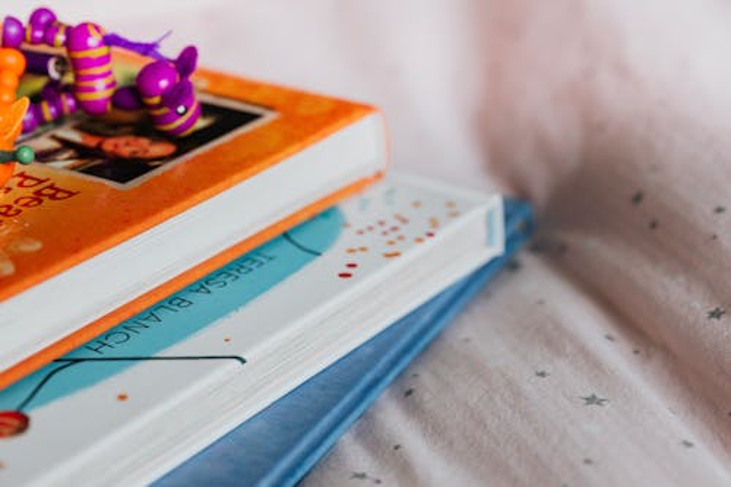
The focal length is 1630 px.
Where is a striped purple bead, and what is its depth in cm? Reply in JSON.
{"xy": [91, 68], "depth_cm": 42.3}
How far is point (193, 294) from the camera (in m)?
0.40
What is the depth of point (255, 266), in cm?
40.8
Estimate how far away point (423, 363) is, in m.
0.41
